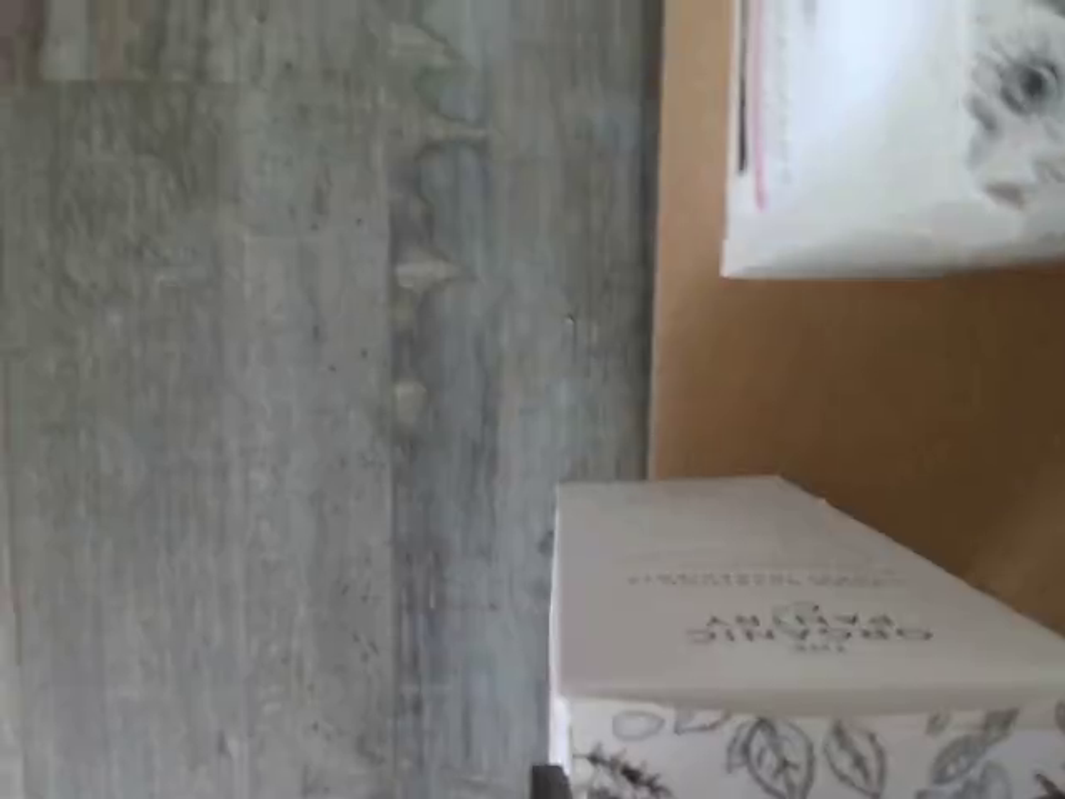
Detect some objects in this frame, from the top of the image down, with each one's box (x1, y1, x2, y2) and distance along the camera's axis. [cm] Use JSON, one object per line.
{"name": "brown cardboard box", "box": [652, 0, 1065, 631], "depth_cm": 31.0}
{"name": "white package", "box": [724, 0, 1065, 278], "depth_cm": 16.3}

